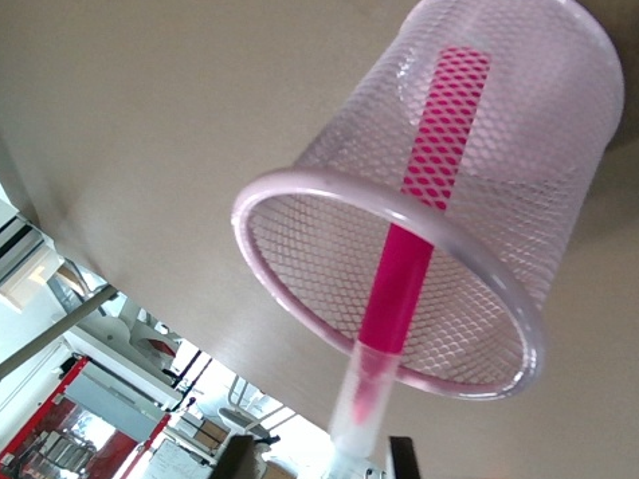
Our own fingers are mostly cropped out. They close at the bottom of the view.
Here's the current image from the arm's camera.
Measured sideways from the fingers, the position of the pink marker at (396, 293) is 22 mm right.
